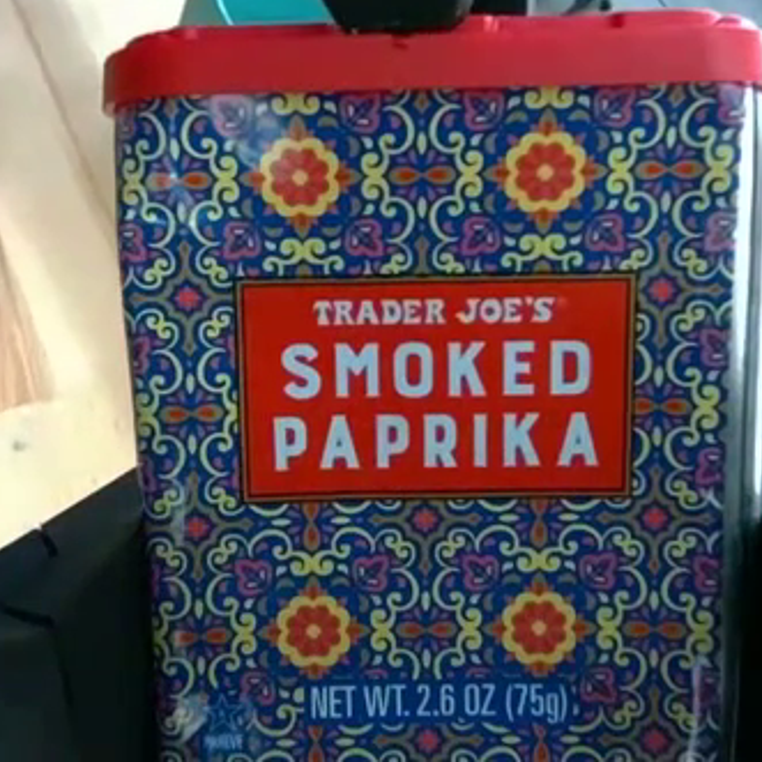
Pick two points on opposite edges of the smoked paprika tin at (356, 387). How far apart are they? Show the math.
Actual span ≈ 6.0 cm
Endpoints: (134, 389), (760, 385)
Span in pixels = √((760 − 134)² + (389 − 385)²) = 626 px
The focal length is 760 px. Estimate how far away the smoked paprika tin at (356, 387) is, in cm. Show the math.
Depth = focal length × actual span / span in pixels = 760 × 6.0 / 626 = 7.3 cm
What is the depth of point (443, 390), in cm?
7.1
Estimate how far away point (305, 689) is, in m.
0.074
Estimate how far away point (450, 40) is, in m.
0.067
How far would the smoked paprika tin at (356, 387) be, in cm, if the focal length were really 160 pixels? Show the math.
Depth = focal length × actual span / span in pixels = 160 × 6.0 / 626 = 1.5 cm
